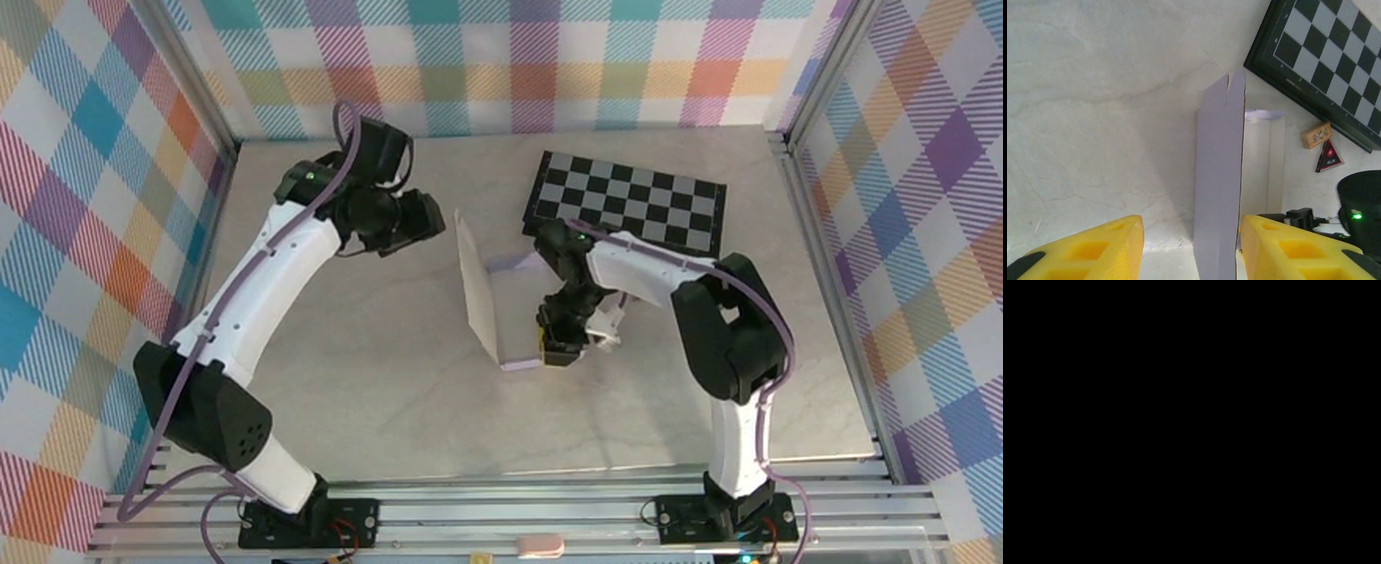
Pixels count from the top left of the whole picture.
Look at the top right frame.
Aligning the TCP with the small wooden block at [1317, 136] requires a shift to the right.
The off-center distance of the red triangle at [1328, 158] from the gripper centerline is 10 in to the right.
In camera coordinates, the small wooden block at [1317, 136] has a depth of 16 in.
